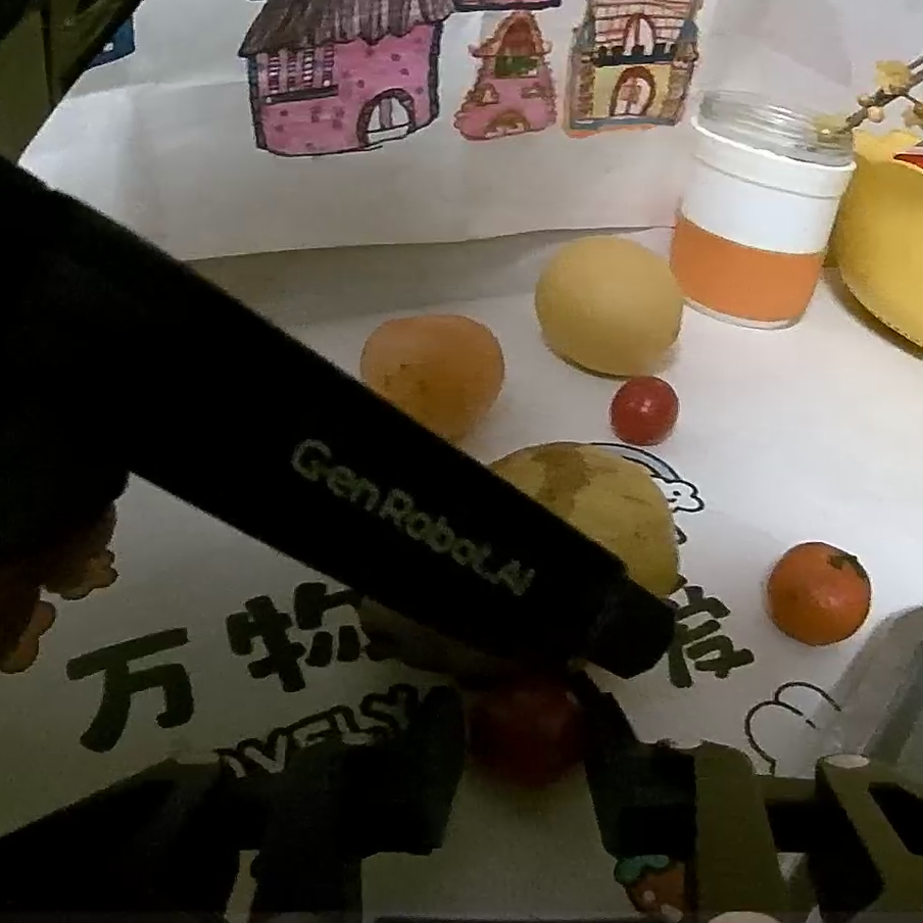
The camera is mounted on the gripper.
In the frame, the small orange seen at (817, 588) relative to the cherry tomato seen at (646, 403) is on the right.
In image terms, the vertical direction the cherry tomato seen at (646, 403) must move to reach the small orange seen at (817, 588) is down.
